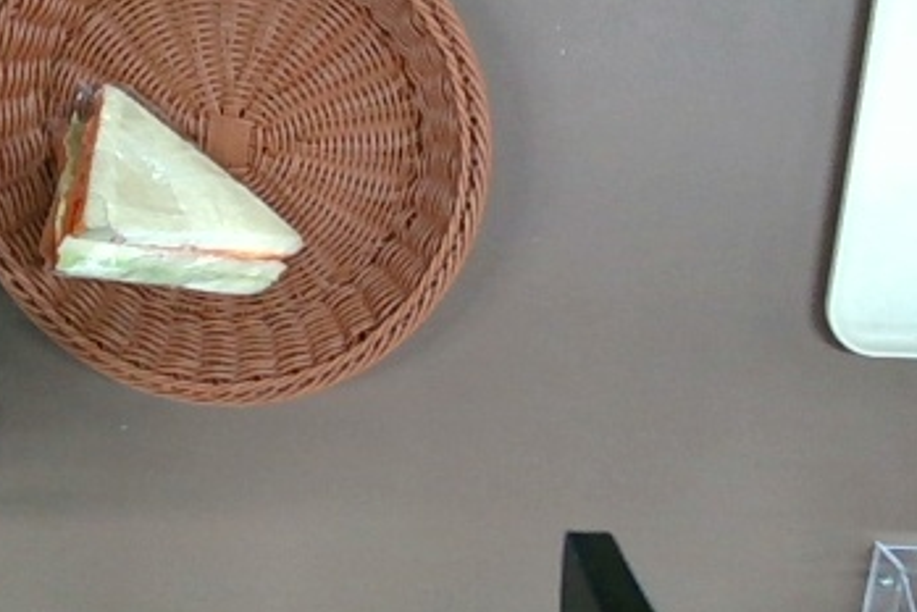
### If this photo were cropped to just its right half, would most of the sandwich survive the crop?
no

### Hit the sandwich sideways toward the farthest side edge of the frame. Which way is that, right or left?
right

